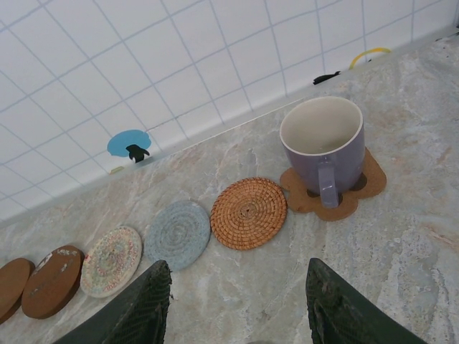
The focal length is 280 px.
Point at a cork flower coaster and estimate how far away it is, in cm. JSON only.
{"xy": [358, 197], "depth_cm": 32.4}
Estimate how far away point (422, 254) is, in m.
0.270
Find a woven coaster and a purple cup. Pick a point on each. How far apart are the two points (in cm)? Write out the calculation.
Woven coaster: at (249, 213), depth ≈ 37.1 cm
Purple cup: at (323, 143), depth ≈ 36.8 cm
Difference across the image ≈ 13.3 cm
Depth difference = 37.1 - 36.8 = 0.3 cm
Distance = √(difference across the image² + depth difference²) = √(13.3² + 0.3²) = 13.3 cm
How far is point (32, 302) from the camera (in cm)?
41.6
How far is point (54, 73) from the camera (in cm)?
43.4
